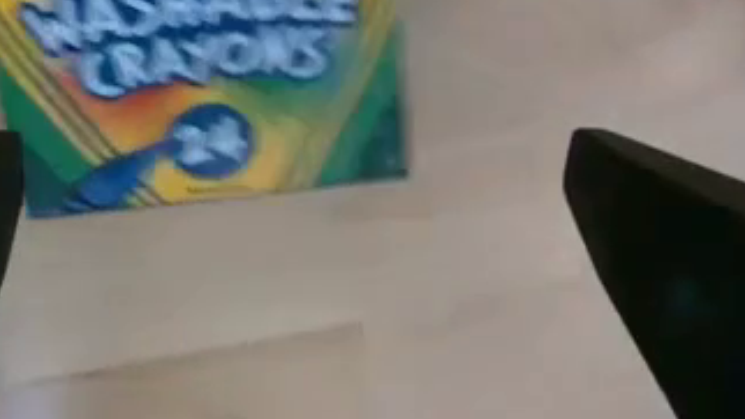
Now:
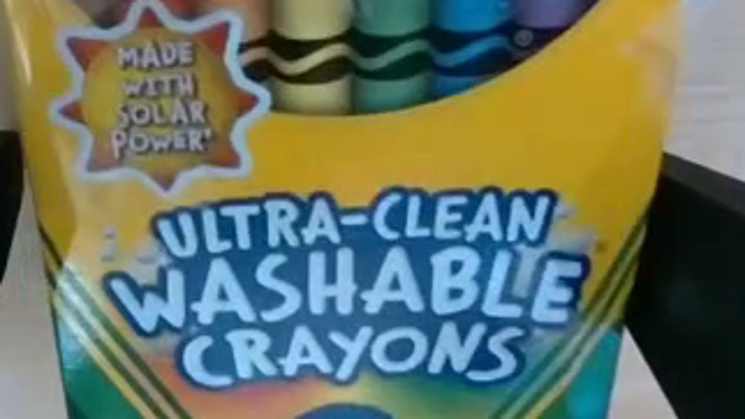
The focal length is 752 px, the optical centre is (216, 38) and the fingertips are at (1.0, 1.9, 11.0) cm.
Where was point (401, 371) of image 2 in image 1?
[242, 72]
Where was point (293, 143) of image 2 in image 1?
out of view
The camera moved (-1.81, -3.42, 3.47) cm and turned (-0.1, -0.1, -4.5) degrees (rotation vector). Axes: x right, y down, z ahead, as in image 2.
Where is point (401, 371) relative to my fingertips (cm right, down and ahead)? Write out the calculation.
In image 1: (242, 72)
Lens distortion: small
With the camera's turn undone = (242, 72) rotated by (0.1, 0.1, 4.5) degrees = (241, 73)
Disparity in y = 73 - 371 = -298 px
Pixels from centre = 73 - 38 = 35 px
Depth = (focal length * move down - pixels from centre * move ahead) / disparity = (752 * (-3.42) - 35 * 3.47) / (-298) = (-2571.84 - 121.45) / (-298) = -2693.29 / (-298) = 9.0 cm
Right of the camera = (x - centre x) * depth / focal length = (401 - 216) * 9.0 / 752 = 2.2 cm
Down from the camera = (y - centre y) * depth / focal length = (371 - 38) * 9.0 / 752 = 4.0 cm
From the fingertips = (right, down, depth) - fingertips = (2.2, 4.0, 9.0) - (1.0, 1.9, 11.0) = (1.2, 2.1, -2.0) cm
Would the fingertips close on that exact spot? maybe
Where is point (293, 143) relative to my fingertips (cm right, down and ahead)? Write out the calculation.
In image 1: out of view, so can't triangulate
Depth: about 7.7 cm
Right of the camera = (x - centre x) * depth / focal length = (293 - 216) * 7.7 / 752 = 0.8 cm
Down from the camera = (y - centre y) * depth / focal length = (143 - 38) * 7.7 / 752 = 1.1 cm
From the fingertips = (right, down, depth) - fingertips = (0.8, 1.1, 7.7) - (1.0, 1.9, 11.0) = (-0.2, -0.8, -3.3) cm
Would the fingertips close on that exact spot? no
